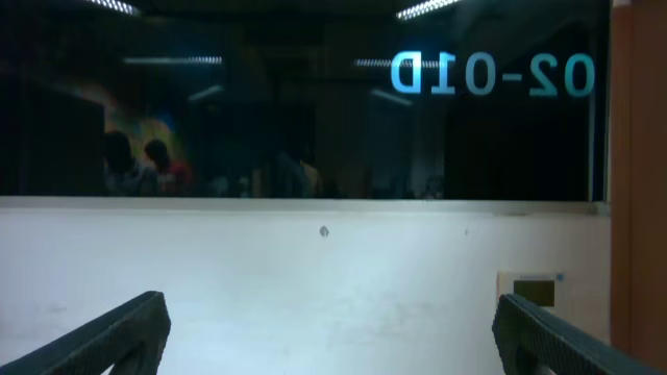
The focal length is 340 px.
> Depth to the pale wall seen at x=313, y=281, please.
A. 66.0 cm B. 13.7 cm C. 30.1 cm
A
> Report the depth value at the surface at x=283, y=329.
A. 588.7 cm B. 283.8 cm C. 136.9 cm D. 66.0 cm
D
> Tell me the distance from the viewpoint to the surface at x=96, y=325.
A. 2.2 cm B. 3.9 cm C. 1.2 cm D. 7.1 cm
D
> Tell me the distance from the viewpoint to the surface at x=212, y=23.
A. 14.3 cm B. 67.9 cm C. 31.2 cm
B
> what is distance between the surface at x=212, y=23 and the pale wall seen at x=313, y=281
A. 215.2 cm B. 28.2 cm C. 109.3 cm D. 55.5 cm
D
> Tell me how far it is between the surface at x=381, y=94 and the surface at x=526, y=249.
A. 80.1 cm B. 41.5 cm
B
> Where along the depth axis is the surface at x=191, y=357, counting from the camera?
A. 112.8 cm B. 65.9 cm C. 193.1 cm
B
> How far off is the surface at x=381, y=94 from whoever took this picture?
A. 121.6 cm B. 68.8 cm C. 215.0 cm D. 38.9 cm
B
